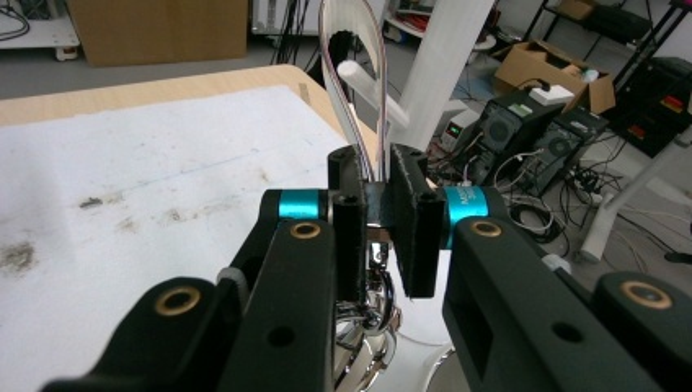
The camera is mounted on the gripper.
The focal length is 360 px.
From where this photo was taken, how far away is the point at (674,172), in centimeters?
That's 195.7 cm.
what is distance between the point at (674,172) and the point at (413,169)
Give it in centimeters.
Around 259.1 cm.
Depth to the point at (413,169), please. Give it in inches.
I'd say 4.1 in.
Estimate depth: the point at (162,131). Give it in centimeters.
Somewhere near 40.4 cm.
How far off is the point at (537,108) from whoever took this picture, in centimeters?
Close to 141.9 cm.
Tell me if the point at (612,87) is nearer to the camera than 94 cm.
No
